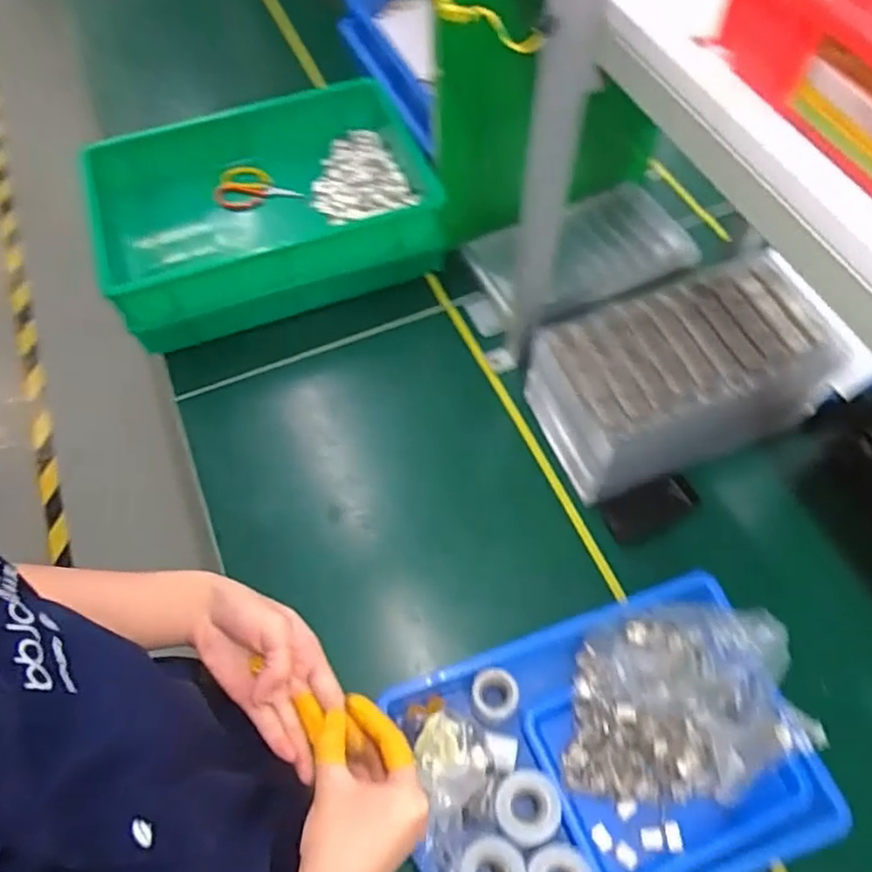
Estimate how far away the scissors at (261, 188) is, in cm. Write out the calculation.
Opposite edges: (214, 192), (304, 195)
Physical size across the line of sight ≈ 13.2 cm
Size in the image = √((304 - 214)² + (195 - 192)²) = 90 px
Focal length ≈ 680 px
Distance = focal length · physical size / size in the image = 680 · 13.2 / 90 = 99.7 cm
